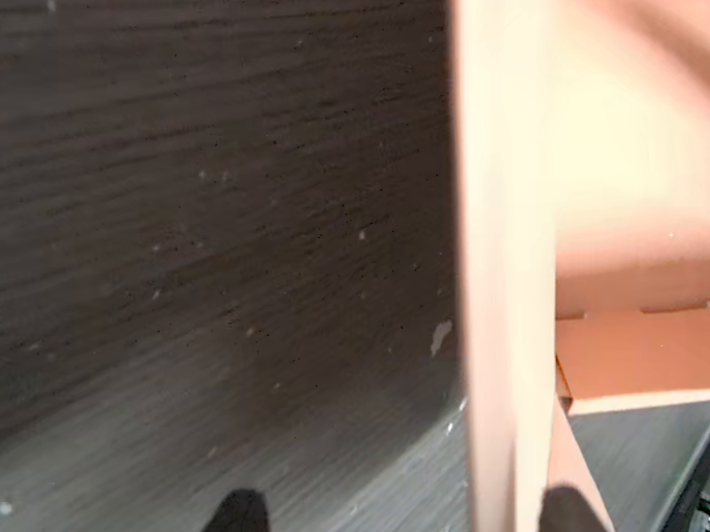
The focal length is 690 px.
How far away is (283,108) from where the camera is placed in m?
0.139

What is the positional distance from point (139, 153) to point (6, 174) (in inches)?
0.83

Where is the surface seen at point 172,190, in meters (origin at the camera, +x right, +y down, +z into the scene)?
(-0.032, -0.013, 0.124)

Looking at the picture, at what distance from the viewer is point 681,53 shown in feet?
0.685

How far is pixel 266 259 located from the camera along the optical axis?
14.5 centimetres

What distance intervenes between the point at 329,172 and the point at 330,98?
16 mm

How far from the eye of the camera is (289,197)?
0.146 m

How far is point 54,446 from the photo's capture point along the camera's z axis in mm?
119

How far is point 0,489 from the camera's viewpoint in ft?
0.376

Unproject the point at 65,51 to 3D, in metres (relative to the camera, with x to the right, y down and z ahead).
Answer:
(-0.043, -0.031, 0.104)

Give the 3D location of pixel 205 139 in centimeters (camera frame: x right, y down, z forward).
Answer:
(-2.7, -2.2, 12.7)

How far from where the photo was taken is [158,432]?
5.30 inches

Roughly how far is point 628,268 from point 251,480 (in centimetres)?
14.5

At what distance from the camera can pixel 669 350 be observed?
227 mm

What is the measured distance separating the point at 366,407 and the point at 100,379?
76 mm

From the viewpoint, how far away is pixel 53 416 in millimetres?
118

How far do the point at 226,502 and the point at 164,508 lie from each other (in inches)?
1.98

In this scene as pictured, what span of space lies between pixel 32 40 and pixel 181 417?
2.72 inches
